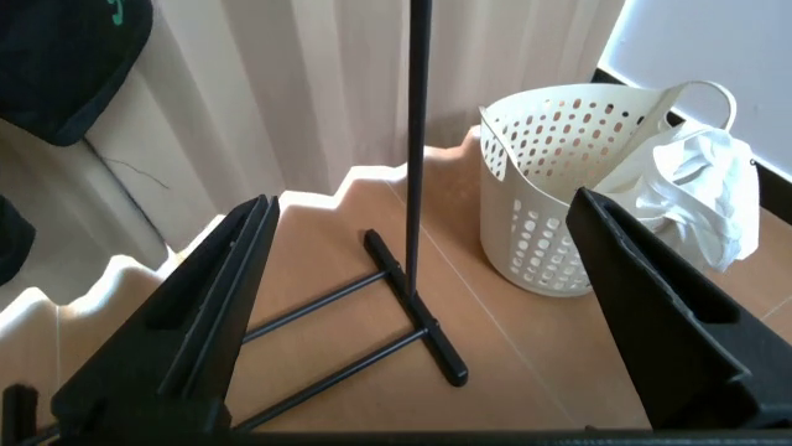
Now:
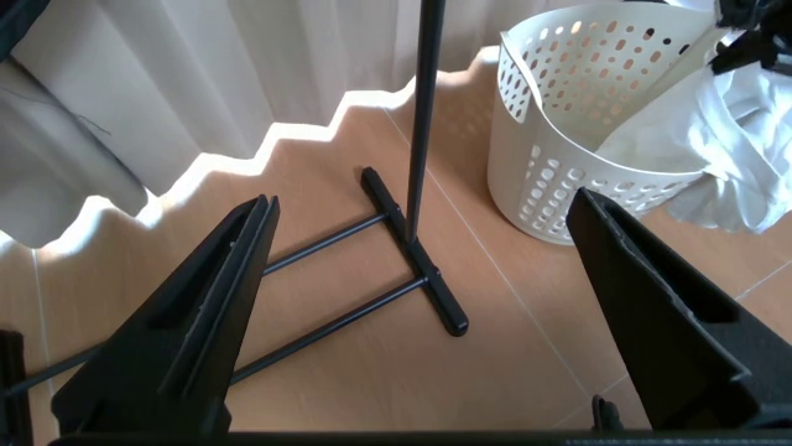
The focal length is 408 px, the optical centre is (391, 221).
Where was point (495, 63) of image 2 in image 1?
[480, 136]
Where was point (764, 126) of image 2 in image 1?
[710, 179]
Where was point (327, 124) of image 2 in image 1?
[333, 194]
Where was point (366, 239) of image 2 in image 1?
[369, 295]
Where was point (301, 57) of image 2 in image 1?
[312, 134]
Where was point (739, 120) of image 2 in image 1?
[691, 175]
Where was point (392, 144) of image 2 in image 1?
[393, 211]
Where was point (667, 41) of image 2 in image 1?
[625, 114]
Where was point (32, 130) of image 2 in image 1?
[80, 195]
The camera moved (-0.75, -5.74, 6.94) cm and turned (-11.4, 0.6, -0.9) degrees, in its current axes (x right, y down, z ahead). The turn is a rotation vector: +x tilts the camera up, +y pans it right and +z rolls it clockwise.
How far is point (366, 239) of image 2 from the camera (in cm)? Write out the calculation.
Match in image 1: (369, 295)
Lens distortion: small
Without the rotation = (369, 295) rotated by (11.4, -0.6, 0.9) degrees = (365, 213)
Disparity in y = 213 − 239 = -26 px
Pixels from centre = 213 − 221 = -8 px
Depth = (focal length × move down − pixels from centre × move ahead) ÷ disparity = (408 × (-5.74) − (-8) × 6.94) ÷ (-26) = (-2341.92 − (-55.52)) ÷ (-26) = -2286.4 ÷ (-26) = 87.9 cm
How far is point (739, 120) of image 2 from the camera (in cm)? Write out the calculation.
Match in image 1: (691, 175)
Lens distortion: small
Without the rotation = (691, 175) rotated by (11.4, -0.6, 0.9) degrees = (698, 95)
Disparity in x = 698 − 739 = -41 px
Pixels from centre = 698 − 391 = 307 px
Depth = (focal length × move right − pixels from centre × move ahead) ÷ disparity = (408 × (-0.75) − 307 × 6.94) ÷ (-41) = (-306 − 2130.58) ÷ (-41) = -2436.58 ÷ (-41) = 59.4 cm
